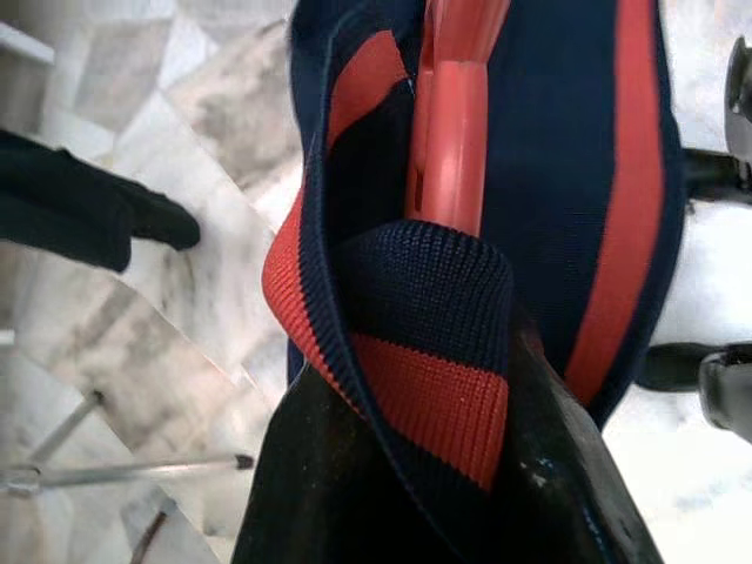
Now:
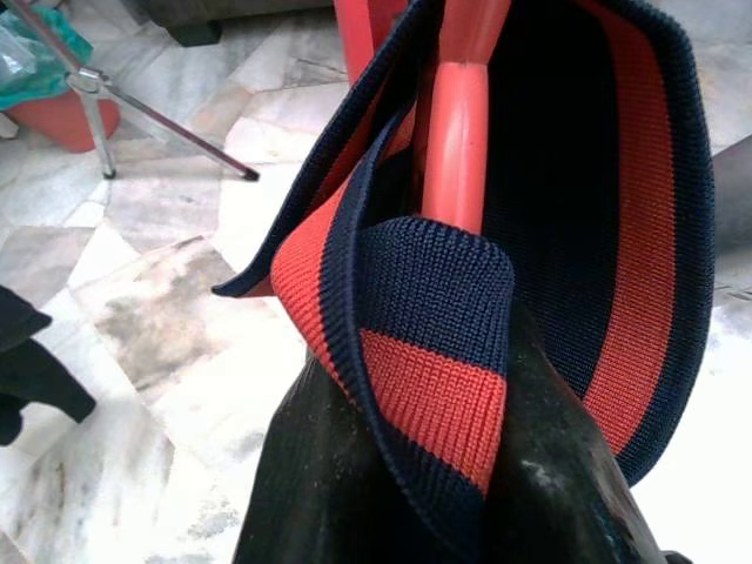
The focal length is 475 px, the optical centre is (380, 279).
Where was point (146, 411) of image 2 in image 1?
[251, 209]
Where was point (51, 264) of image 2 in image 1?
[139, 66]
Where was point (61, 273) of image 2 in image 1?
[150, 75]
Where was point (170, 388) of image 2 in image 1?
[270, 186]
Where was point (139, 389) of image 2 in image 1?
[241, 187]
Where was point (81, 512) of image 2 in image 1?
[210, 296]
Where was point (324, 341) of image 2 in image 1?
on the gripper
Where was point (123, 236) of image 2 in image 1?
[202, 26]
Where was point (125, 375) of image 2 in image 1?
[226, 174]
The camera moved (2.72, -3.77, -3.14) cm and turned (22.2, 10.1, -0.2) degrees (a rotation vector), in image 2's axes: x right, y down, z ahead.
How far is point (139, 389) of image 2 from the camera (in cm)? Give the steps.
Match in image 1: (241, 187)
Lens distortion: small
With the camera's turn undone = (241, 187) rotated by (-22.2, -10.1, 0.2) degrees = (143, 373)
Shift in y = 373 − 389 = -16 px
Pixels from centre = 373 − 279 = 94 px
Depth = (focal length × move down − pixels from centre × move ahead) ÷ shift = (475 × (-3.77) − 94 × (-3.14)) ÷ (-16) = (-1790.75 − (-295.16)) ÷ (-16) = -1495.59 ÷ (-16) = 93.5 cm
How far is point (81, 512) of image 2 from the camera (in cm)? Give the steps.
Match in image 1: (210, 296)
Lens distortion: small
With the camera's turn undone = (210, 296) rotated by (-22.2, -10.1, 0.2) degrees = (83, 504)
Shift in y = 504 − 512 = -8 px, too small to triangulate
Estimated depth ≈ 84.3 cm
